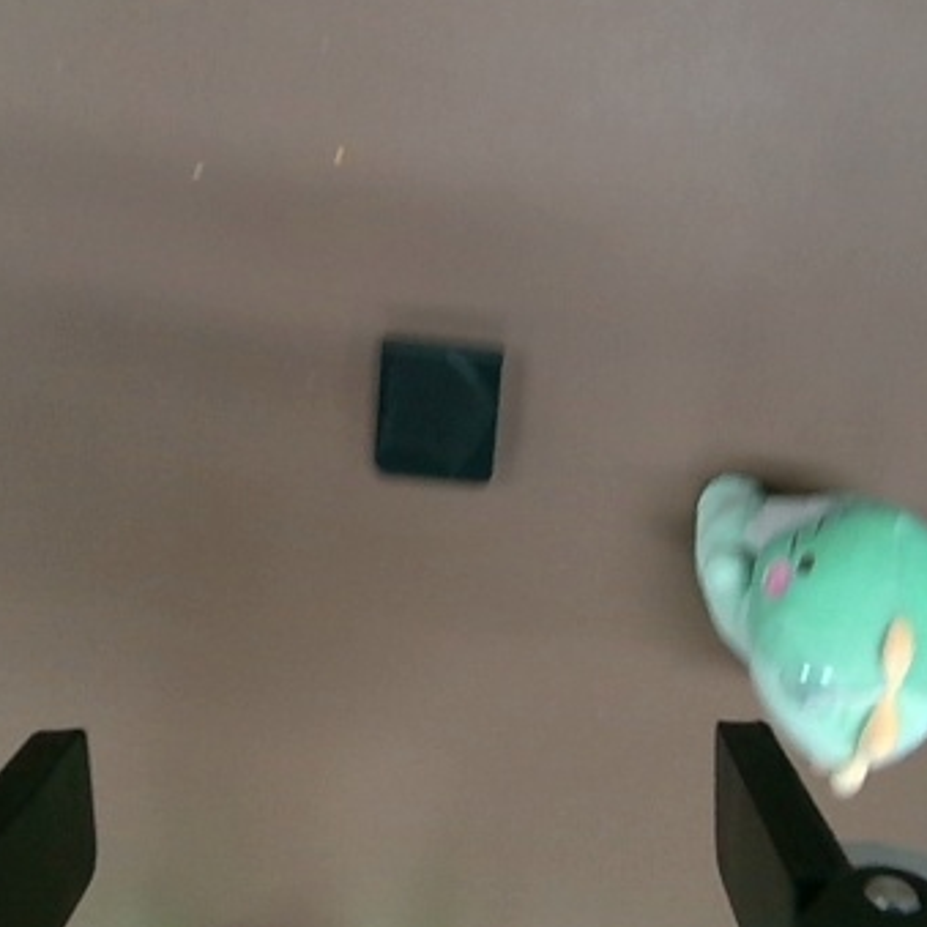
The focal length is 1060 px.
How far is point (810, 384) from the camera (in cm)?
61.8
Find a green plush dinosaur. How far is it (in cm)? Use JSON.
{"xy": [840, 600], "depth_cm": 47.1}
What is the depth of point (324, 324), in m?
0.631
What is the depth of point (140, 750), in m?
0.706
